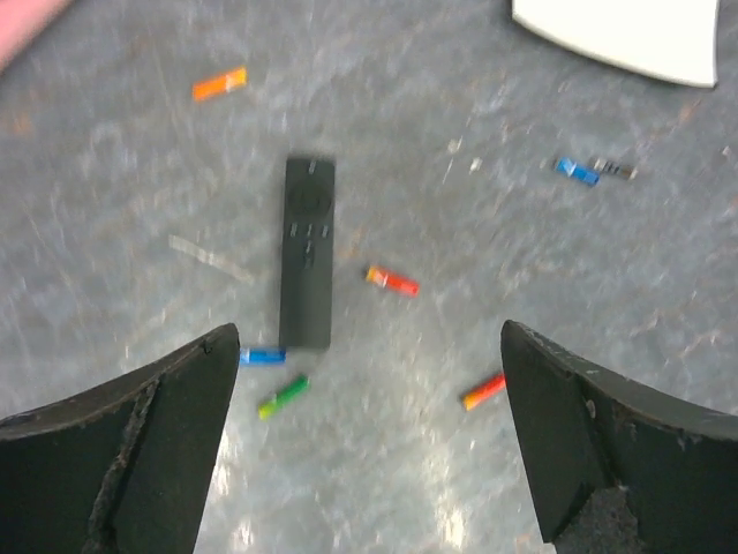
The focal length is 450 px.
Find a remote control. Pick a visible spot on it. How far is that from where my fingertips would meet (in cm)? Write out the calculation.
Where the fingertips would meet: at (368, 337), depth ≈ 14.9 cm
Remote control: at (308, 254), depth ≈ 34.5 cm
Ahead = object depth - fingertip depth = 34.5 - 14.9 = 19.6 cm
Right of the fingertips ≈ -4.9 cm
Down from the fingertips ≈ -3.7 cm
Straight-line distance = √(ahead² + right² + down²) = √(19.6² + (-4.9)² + (-3.7)²) = 20.5 cm
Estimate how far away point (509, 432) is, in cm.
37.1
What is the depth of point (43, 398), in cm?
31.1
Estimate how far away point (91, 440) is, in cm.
7.2
